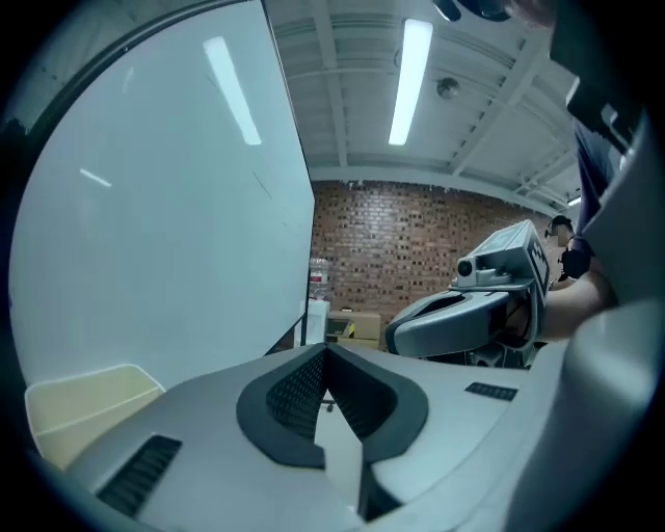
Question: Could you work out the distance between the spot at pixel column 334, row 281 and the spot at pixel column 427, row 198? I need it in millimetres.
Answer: 1705 millimetres

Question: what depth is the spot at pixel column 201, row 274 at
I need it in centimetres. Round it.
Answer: 20 centimetres

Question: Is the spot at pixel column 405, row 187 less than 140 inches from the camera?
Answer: yes

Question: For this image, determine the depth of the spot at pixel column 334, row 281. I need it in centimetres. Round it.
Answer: 188 centimetres

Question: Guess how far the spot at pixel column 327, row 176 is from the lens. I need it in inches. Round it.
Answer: 81 inches

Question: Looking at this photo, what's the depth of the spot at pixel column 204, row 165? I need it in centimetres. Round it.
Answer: 17 centimetres

